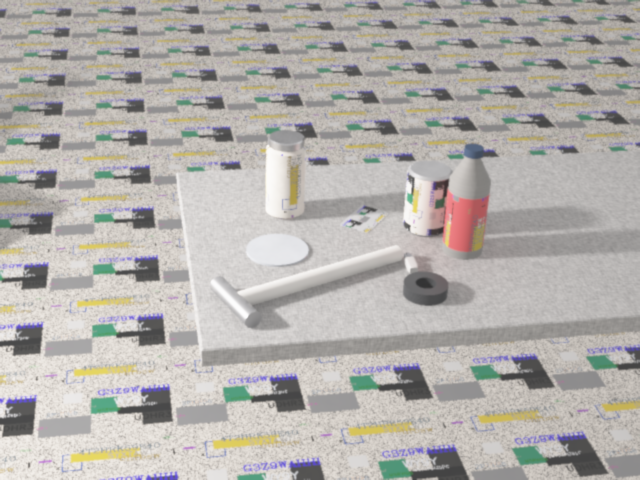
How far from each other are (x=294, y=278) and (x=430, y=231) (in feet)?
0.940

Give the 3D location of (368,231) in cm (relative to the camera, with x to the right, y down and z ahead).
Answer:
(8.1, -1.4, 171.7)

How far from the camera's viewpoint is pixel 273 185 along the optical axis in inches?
67.45

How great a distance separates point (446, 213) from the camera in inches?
64.50

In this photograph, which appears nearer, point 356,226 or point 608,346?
point 356,226

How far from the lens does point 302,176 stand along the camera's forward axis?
171.6 cm

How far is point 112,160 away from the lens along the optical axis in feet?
12.390

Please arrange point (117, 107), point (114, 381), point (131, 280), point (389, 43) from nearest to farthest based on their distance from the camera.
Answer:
1. point (114, 381)
2. point (131, 280)
3. point (117, 107)
4. point (389, 43)

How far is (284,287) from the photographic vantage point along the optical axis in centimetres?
151.9

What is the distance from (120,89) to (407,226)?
2930 mm

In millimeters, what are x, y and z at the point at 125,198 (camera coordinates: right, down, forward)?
(-668, -142, 3516)

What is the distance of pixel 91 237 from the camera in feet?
10.738

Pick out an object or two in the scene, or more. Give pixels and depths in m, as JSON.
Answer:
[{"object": "bottle", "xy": [467, 206], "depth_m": 1.600}, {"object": "coaster", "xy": [277, 250], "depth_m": 1.645}]

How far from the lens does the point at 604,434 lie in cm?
251.0

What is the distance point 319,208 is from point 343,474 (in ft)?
2.708

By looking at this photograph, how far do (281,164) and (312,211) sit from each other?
0.410 feet

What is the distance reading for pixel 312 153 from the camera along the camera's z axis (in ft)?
12.759

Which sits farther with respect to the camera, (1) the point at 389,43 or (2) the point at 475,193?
(1) the point at 389,43
